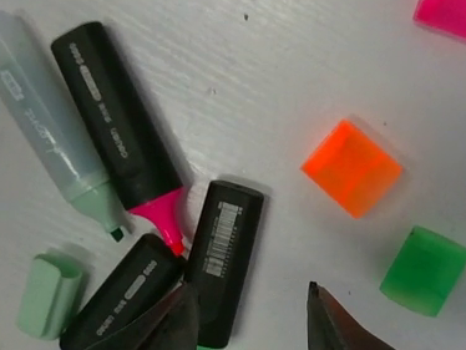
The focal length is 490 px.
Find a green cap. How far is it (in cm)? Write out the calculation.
Position in the image: (54, 277)
Opposite edges: (38, 338), (61, 255)
Size in pixels = √((61 − 38)² + (338 − 255)²) = 86 px
True size ≈ 4.1 cm
Distance from the camera = focal length × true size ÷ size in pixels = 490 × 4.1 ÷ 86 = 23.4 cm
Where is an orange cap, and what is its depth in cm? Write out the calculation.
Position in the image: (353, 171)
Opposite edges: (323, 143), (381, 195)
Size in pixels = √((381 − 323)² + (195 − 143)²) = 78 px
True size ≈ 3.1 cm
Distance from the camera = focal length × true size ÷ size in pixels = 490 × 3.1 ÷ 78 = 19.5 cm
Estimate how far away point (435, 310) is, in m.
0.203
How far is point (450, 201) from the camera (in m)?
0.199
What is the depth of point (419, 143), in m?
0.194
